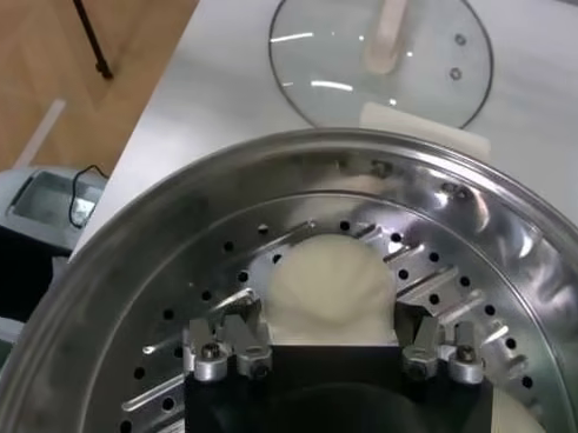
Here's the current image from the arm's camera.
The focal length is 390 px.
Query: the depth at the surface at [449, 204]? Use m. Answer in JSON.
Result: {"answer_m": 0.226}
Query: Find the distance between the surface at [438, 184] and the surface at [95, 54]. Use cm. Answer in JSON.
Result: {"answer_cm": 137.8}
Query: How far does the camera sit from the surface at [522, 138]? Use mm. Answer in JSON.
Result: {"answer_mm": 447}
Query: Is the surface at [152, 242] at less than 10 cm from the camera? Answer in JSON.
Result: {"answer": false}
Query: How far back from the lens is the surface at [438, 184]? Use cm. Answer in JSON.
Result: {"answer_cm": 21.6}
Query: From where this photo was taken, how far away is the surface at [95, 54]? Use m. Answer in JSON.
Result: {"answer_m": 1.287}
